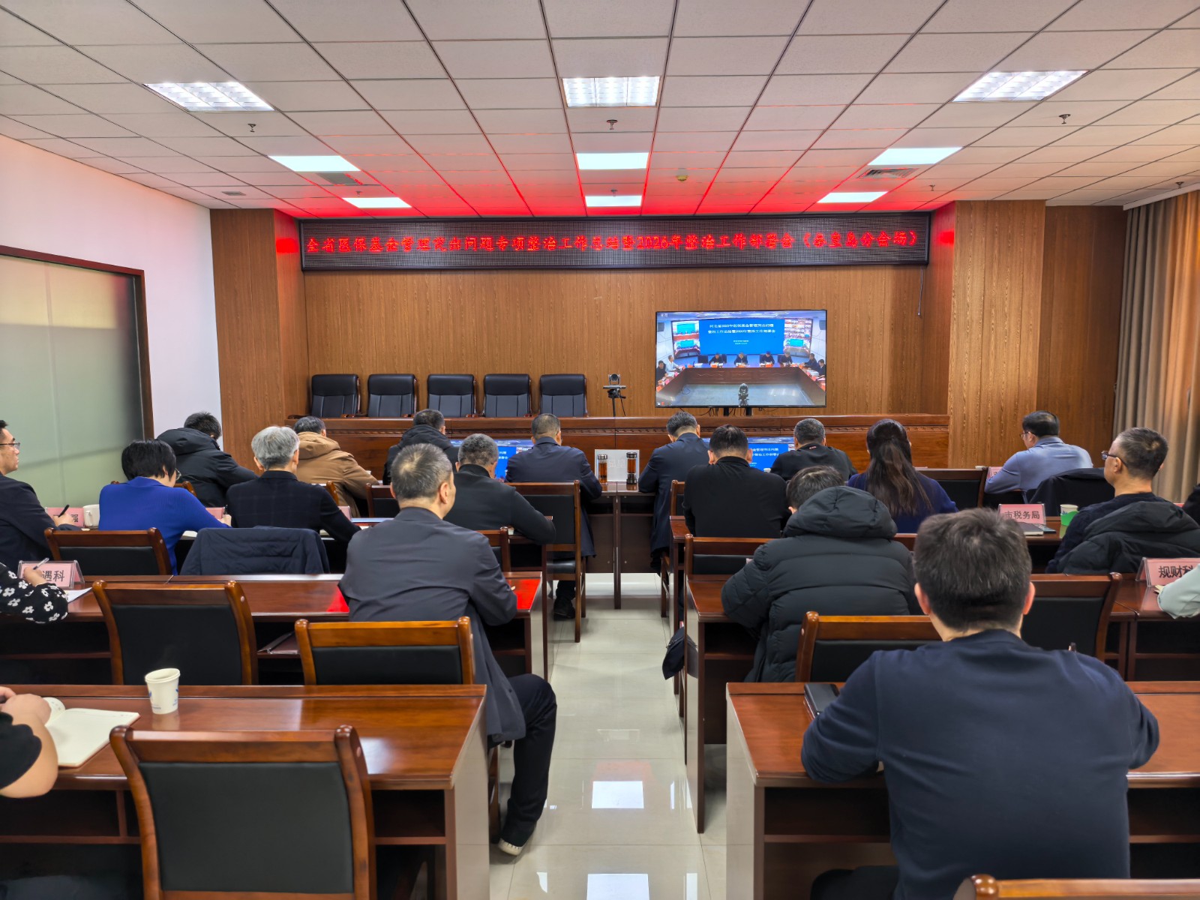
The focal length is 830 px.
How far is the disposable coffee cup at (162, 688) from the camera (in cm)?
198.6
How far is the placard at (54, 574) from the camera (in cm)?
312.0
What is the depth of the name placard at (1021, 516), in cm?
421.7
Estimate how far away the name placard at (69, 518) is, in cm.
426.3
